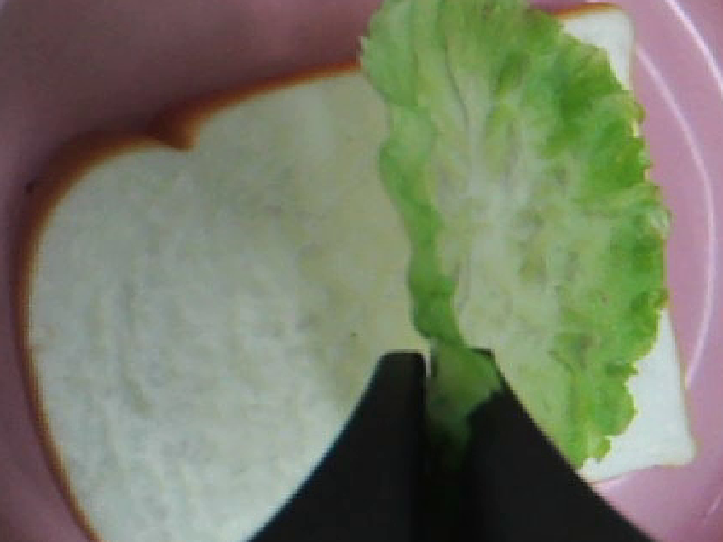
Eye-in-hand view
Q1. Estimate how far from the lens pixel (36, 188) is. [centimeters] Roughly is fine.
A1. Its depth is about 15 centimeters.

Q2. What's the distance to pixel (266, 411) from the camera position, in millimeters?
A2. Roughly 158 millimeters.

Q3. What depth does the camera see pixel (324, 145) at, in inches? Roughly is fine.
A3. Pixel (324, 145) sits about 6 inches away.

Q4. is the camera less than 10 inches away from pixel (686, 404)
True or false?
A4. True.

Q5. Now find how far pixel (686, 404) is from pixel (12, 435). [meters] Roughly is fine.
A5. Roughly 0.14 meters in a straight line.

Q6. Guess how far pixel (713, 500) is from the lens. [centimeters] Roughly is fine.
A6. Roughly 21 centimeters from the viewpoint.

